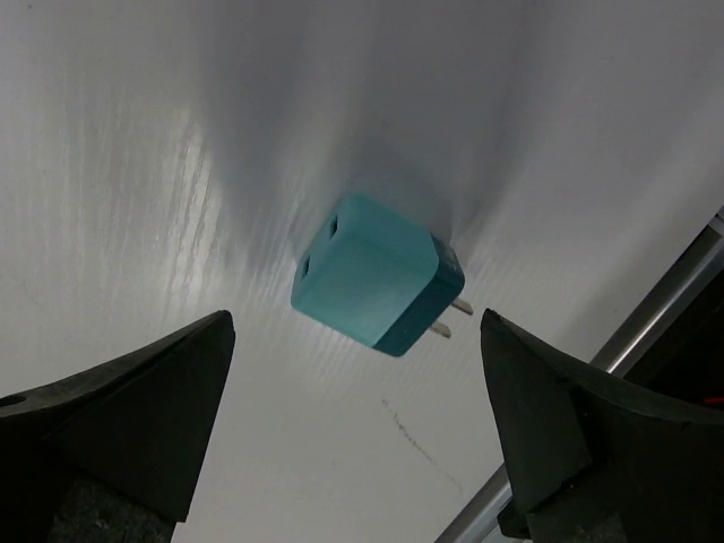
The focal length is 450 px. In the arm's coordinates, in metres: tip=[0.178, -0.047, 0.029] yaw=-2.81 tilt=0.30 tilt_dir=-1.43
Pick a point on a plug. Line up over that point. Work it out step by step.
Plug: at (376, 277)
Spot straight below the gripper: (355, 324)
Error right in the image ≈ 0.006 m
Error up in the image ≈ 0.021 m
Image right, in the arm's axes = (cos(yaw), sin(yaw)) = (cos(-2.81), sin(-2.81)) = (-0.946, -0.326)
Image up, in the arm's axes = (-sin(yaw), cos(yaw)) = (0.326, -0.946)
Move = error right * image right + error up * image up = 0.006 * (-0.946, -0.326) + 0.021 * (0.326, -0.946) = (0.001, -0.022) m
Goal = tip + move = (0.178, -0.047) + (0.001, -0.022) = (0.179, -0.069) m
Length of the move = sqrt(0.001^2 + (-0.022)^2) = 0.022 m
Lined up before the move (within 0.02 m)? 0.022 >= 0.02, so no
